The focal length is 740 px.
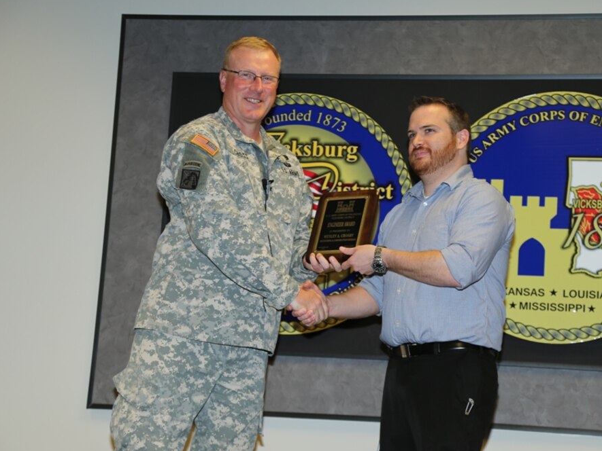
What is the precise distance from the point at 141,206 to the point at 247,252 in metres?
1.25

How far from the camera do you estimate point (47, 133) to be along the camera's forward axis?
3.66m

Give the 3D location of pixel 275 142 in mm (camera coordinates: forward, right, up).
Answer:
(2908, -101, 325)

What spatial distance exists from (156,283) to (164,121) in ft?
4.24

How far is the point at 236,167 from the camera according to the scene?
8.42ft

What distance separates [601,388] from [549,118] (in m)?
1.20

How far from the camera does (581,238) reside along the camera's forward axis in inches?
125

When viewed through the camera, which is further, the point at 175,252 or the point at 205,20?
the point at 205,20

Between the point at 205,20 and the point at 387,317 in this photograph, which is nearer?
the point at 387,317

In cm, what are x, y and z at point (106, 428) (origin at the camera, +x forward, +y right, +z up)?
(346, -90, -95)

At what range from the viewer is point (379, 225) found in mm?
3356

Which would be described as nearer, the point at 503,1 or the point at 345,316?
the point at 345,316

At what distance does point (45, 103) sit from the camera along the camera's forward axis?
12.1ft

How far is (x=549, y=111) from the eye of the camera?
10.8 feet

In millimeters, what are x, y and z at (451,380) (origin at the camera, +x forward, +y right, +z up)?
(2335, 479, -493)

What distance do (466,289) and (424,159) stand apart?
0.51m

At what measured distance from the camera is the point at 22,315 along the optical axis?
3556mm

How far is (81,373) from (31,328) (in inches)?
12.8

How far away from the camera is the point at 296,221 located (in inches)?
110

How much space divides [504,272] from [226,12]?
1.95 metres

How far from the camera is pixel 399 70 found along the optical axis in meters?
3.45
